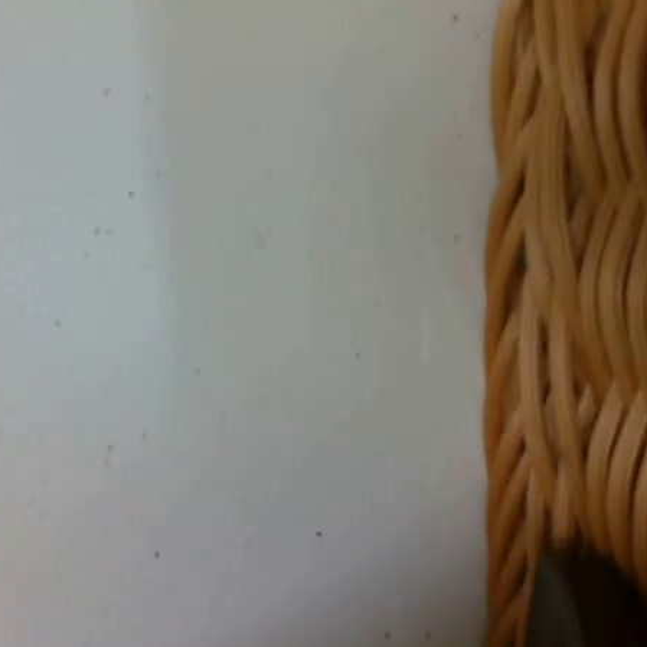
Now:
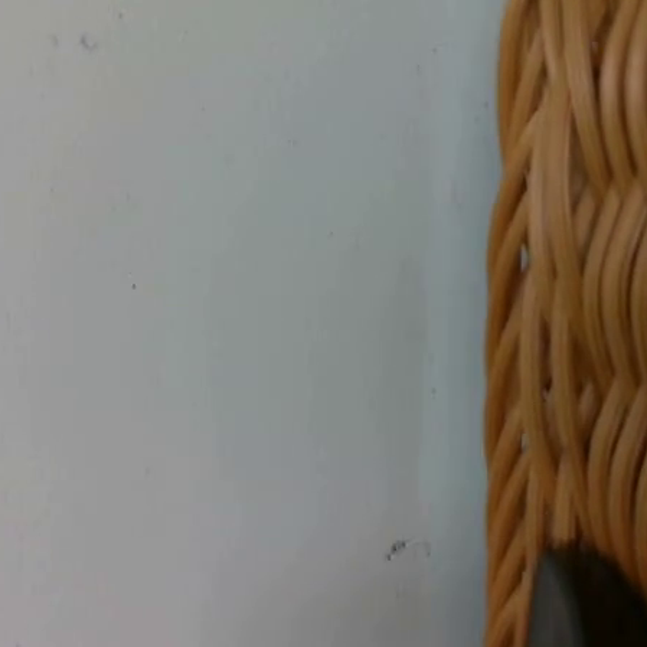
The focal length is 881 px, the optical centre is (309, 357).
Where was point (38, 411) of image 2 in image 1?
out of view
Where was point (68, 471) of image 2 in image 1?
out of view
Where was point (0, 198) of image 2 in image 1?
out of view
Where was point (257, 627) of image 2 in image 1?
out of view
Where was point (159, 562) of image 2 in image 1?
out of view
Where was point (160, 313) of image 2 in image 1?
out of view
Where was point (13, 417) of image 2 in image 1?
out of view
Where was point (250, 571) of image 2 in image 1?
out of view
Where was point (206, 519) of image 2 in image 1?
out of view
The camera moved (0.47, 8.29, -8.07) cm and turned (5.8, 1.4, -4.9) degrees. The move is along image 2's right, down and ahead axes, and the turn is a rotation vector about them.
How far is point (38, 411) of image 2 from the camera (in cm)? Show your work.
Same point in image 1: out of view, so can't triangulate
Estimated depth: about 18.1 cm
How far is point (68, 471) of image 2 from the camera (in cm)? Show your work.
Same point in image 1: out of view, so can't triangulate
Estimated depth: about 18.7 cm
